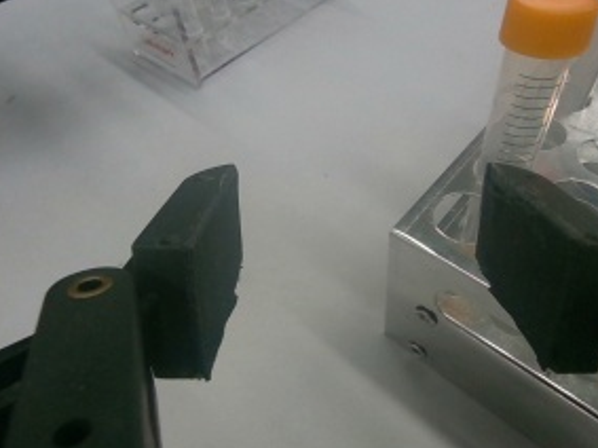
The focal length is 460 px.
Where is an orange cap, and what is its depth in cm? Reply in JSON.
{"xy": [552, 9], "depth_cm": 10.3}
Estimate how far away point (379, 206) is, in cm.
23.4
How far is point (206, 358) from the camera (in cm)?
7.7
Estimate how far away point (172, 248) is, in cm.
7.1
